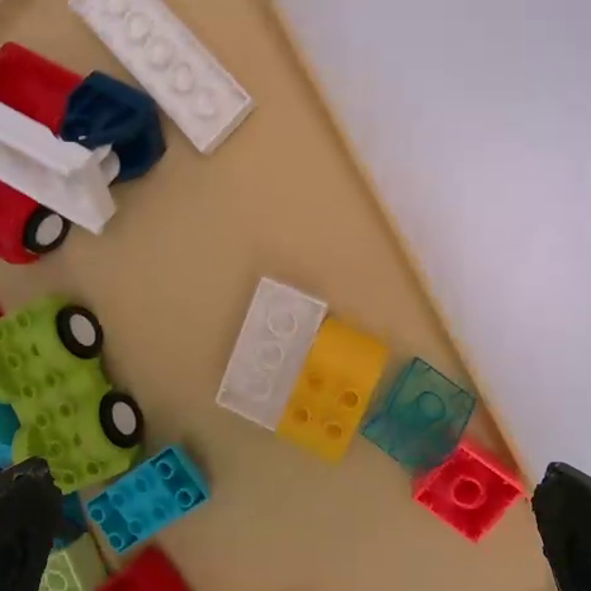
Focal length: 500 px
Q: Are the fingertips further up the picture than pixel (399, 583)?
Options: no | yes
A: yes
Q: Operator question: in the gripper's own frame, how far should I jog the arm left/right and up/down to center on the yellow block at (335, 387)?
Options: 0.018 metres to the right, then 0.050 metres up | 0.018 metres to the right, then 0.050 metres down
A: 0.018 metres to the right, then 0.050 metres down
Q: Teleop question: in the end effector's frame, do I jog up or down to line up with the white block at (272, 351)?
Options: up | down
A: down
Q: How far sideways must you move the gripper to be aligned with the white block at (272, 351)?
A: 0.010 metres to the left
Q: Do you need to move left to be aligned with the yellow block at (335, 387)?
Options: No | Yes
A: No
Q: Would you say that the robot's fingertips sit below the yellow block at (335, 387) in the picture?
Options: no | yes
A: yes
